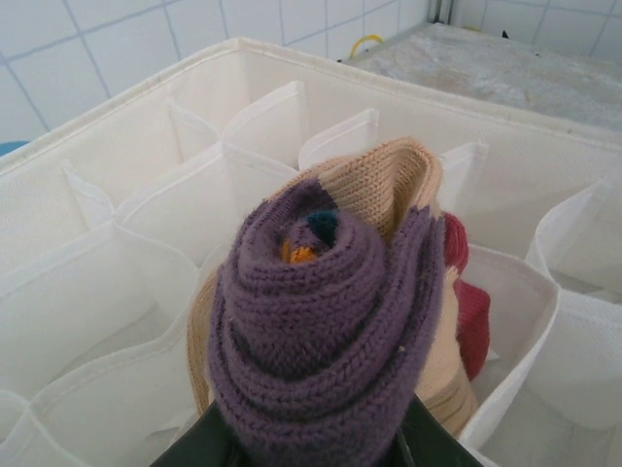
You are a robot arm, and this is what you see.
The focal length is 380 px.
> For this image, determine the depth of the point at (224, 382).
0.065 m.
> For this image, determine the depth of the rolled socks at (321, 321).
0.062 m.
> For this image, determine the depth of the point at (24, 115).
0.316 m.
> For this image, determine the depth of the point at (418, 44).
0.516 m.
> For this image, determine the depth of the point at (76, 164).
0.223 m.
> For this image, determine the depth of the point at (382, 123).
0.227 m.
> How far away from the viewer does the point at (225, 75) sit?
0.284 m.
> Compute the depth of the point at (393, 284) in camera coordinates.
0.068 m.
